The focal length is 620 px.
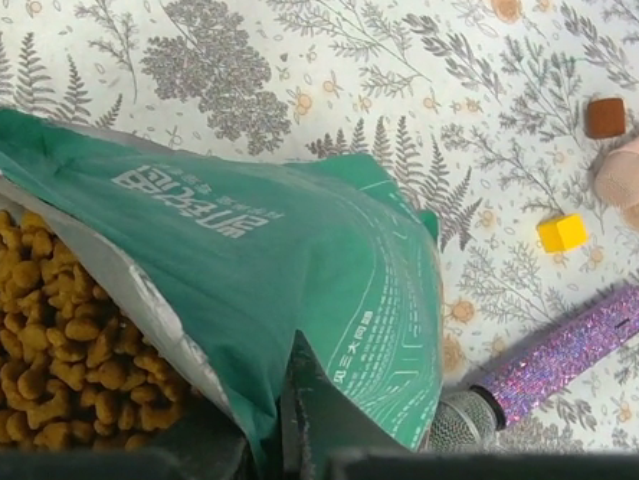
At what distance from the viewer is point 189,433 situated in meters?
0.083

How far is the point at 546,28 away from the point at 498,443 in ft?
1.207

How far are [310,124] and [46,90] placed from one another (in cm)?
19.3

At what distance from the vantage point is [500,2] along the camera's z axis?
56.5 cm

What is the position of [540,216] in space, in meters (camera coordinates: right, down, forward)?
(0.192, -0.019, 0.557)

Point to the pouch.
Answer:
(269, 252)

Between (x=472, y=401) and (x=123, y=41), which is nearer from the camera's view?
(x=123, y=41)

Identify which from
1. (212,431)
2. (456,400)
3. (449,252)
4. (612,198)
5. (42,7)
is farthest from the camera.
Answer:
(612,198)

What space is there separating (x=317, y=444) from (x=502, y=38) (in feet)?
1.797

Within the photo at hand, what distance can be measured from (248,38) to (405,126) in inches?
5.66

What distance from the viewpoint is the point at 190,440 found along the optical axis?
0.079 meters

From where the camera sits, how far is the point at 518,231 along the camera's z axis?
1.795 ft

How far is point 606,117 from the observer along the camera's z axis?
567mm

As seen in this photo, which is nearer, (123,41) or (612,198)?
(123,41)

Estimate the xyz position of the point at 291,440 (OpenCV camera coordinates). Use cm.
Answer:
(-0.4, 2.7, 8.1)

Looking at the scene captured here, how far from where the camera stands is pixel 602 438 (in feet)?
1.824

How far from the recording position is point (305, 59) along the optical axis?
0.494 meters

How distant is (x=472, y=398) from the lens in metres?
0.477
